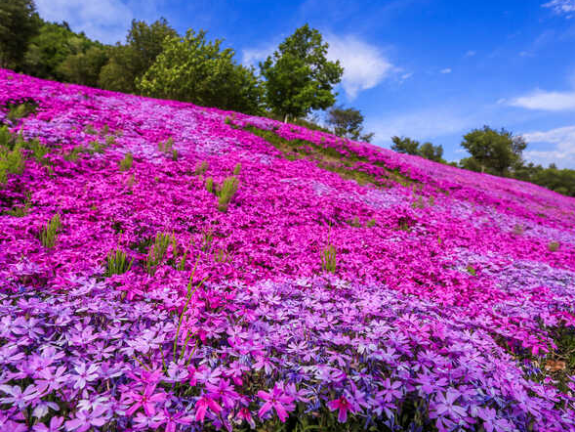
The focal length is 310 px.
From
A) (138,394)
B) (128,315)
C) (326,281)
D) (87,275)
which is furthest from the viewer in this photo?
(326,281)

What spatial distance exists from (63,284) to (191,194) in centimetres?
380

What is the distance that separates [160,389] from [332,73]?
3862 cm

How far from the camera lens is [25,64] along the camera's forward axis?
5069 cm

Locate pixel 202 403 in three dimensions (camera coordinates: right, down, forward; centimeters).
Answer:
(-44, 98, 160)

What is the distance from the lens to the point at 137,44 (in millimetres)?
42424

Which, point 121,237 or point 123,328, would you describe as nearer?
point 123,328

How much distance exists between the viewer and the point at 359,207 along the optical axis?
8.16 m

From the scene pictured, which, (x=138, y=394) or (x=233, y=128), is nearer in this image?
(x=138, y=394)

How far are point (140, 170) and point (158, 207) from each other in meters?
2.10

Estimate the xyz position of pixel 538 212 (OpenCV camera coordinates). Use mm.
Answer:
(11998, -162, 14590)

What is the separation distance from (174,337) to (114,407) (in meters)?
0.74

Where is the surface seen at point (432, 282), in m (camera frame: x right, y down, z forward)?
(2.12, 0.97, 4.45)

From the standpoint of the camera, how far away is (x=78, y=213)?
4.71 metres

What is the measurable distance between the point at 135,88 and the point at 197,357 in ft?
157

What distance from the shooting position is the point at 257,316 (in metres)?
2.72

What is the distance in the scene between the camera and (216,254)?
4.22 metres

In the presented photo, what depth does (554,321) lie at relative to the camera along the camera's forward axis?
3589mm

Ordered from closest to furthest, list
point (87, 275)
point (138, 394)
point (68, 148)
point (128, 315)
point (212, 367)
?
point (138, 394) < point (212, 367) < point (128, 315) < point (87, 275) < point (68, 148)

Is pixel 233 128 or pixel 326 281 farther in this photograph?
pixel 233 128

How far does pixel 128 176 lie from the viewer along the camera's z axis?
628 centimetres

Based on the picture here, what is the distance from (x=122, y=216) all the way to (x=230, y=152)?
20.6ft

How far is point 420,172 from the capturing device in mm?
15532
